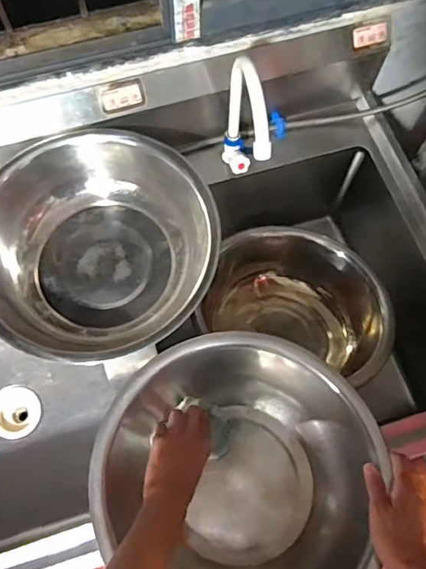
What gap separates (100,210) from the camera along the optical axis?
89.6 cm

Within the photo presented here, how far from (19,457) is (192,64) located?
84.8 centimetres

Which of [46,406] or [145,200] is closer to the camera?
[145,200]

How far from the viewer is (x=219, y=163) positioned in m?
0.948

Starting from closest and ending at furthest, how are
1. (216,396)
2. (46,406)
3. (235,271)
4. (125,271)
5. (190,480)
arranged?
(190,480) → (216,396) → (125,271) → (235,271) → (46,406)

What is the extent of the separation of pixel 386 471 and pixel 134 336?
0.408 m

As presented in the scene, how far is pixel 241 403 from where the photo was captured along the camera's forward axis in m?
0.761

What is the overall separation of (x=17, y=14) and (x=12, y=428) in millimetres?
1147

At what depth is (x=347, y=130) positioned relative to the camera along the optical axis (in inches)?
38.60

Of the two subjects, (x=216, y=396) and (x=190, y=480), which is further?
(x=216, y=396)

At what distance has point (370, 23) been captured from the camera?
0.859 m

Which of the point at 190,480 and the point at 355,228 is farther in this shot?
the point at 355,228

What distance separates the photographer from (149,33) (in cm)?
81.1

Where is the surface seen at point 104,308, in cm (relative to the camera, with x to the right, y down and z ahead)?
(-18.6, 4.0, 82.1)

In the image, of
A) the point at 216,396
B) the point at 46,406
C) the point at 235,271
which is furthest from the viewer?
the point at 46,406

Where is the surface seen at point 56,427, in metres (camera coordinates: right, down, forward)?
(-0.331, 0.302, 1.017)

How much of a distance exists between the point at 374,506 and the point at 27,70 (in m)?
0.829

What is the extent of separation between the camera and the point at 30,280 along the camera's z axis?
836mm

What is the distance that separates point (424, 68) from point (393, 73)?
0.236 ft

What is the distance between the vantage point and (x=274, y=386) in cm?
73.3

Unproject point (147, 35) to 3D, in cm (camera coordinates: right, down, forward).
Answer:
(-11.1, -42.1, 81.0)

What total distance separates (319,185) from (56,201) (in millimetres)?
612

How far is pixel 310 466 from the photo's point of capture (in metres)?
0.730
